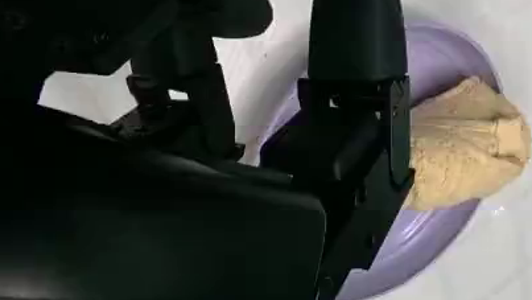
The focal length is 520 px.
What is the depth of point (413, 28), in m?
0.329
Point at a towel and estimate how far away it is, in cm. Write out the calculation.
Pixel: (471, 142)
Edges: (466, 199), (475, 77)
Apparent span = √((475 - 466)² + (199 - 77)²) = 122 px
Actual span ≈ 8.6 cm
Distance from the camera = focal length · actual span / apparent span = 520 · 8.6 / 122 = 36.7 cm
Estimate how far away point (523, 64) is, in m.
0.428
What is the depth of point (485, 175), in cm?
34.8
